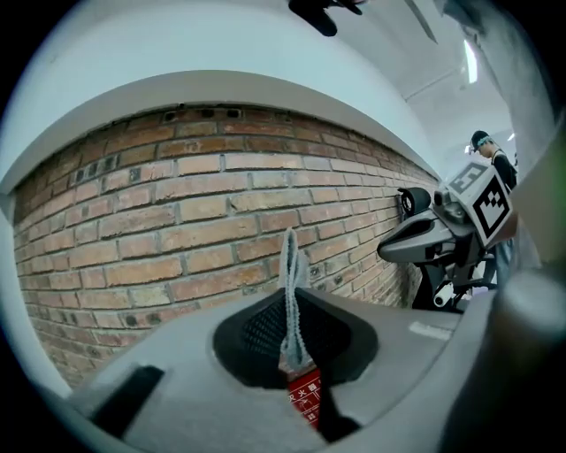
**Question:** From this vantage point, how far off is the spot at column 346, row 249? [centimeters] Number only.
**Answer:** 45

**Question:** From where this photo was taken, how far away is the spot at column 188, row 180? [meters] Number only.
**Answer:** 0.28

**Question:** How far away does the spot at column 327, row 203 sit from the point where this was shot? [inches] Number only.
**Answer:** 17

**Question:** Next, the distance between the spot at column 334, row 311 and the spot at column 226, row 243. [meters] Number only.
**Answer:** 0.29

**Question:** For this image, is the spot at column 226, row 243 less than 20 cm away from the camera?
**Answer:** no

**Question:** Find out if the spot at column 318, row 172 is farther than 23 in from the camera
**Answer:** no

